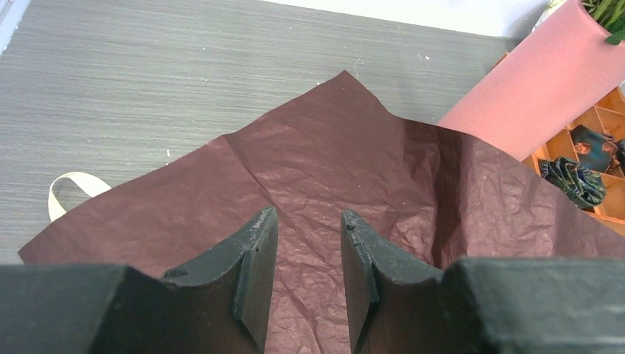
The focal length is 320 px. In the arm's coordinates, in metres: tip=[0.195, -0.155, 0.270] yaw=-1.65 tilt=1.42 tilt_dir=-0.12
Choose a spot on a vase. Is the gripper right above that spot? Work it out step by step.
Vase: at (563, 69)
Spot straight below the gripper: (256, 307)
Gap right in the image ≈ 0.251 m
Gap up in the image ≈ 0.181 m
Image right, in the arm's axes = (cos(yaw), sin(yaw)) = (cos(-1.65), sin(-1.65)) = (-0.079, -0.997)
Image up, in the arm's axes = (-sin(yaw), cos(yaw)) = (0.997, -0.079)
Move = gap right * image right + gap up * image up = 0.251 * (-0.079, -0.997) + 0.181 * (0.997, -0.079) = (0.161, -0.265) m
New position = tip + move = (0.195, -0.155) + (0.161, -0.265) = (0.356, -0.420) m
Length of the move = sqrt(0.161^2 + (-0.265)^2) = 0.310 m
Lined up (within 0.02 m)? 0.310 >= 0.02, so no
